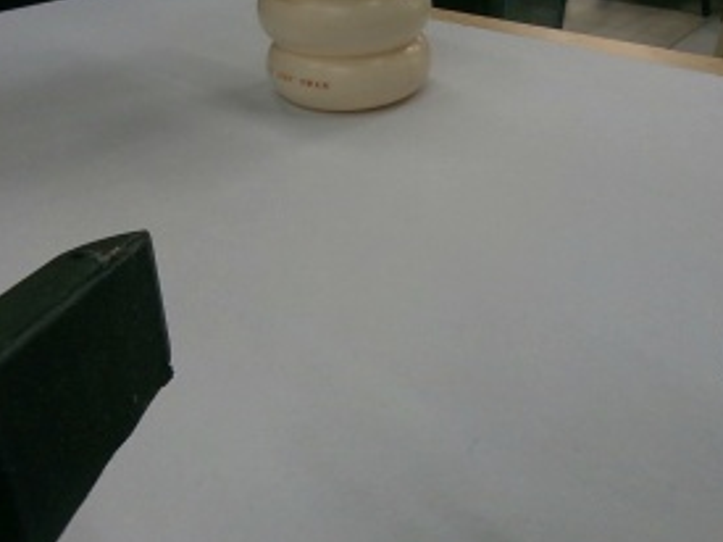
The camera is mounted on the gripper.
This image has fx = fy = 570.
- How much is the distance from the surface at 437,456 to the surface at 85,388? Reply in plain English.
- A straight line from the surface at 437,456 to the surface at 85,388 would be 10.7 cm long.
- Out of the surface at 437,456 and the surface at 103,451, which one is the farther away? Reply in plain English.
- Measured from the camera, the farther of the surface at 437,456 and the surface at 103,451 is the surface at 437,456.
- i need the depth for the surface at 713,348
Reply in plain English.
- The z-distance from the camera to the surface at 713,348 is 17.6 cm.
- Tell me which of the surface at 503,74 and the surface at 513,480 sits nearer to the lens. Reply in plain English.
- Of the surface at 503,74 and the surface at 513,480, the camera is closer to the surface at 513,480.
- Please report the distance between the lens and the surface at 277,280. Reply in plain English.
- The distance from the camera to the surface at 277,280 comes out to 22.2 cm.
- Please report the distance between the lens and the surface at 85,388. Reply in plain English.
- The surface at 85,388 lies at roughly 7.1 cm from the camera.
- Estimate, in the real 3D scene, the distance from the surface at 277,280 to the surface at 713,348. Reply in plain English.
- Measured in 3D, the distance from the surface at 277,280 to the surface at 713,348 is 15.4 cm.
- distance the surface at 503,74 and the surface at 513,480
Reply in plain English.
- The 3D distance between the surface at 503,74 and the surface at 513,480 comes to 30.1 cm.
